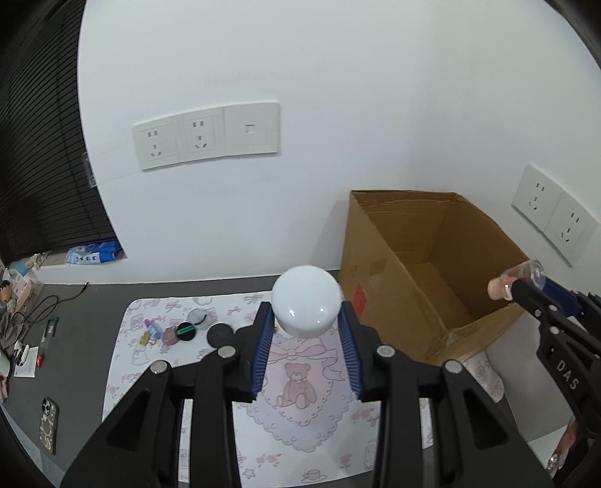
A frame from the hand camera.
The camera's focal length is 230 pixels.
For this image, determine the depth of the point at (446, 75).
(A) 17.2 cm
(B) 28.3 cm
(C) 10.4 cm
(B) 28.3 cm

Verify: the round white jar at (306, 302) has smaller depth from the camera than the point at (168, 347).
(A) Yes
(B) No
(A) Yes

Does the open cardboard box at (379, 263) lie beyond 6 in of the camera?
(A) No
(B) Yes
(B) Yes

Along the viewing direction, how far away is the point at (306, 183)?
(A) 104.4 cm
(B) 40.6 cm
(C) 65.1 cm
(B) 40.6 cm

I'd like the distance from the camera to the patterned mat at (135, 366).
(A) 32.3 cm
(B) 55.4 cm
(A) 32.3 cm

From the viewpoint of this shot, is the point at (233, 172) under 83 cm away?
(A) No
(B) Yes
(B) Yes

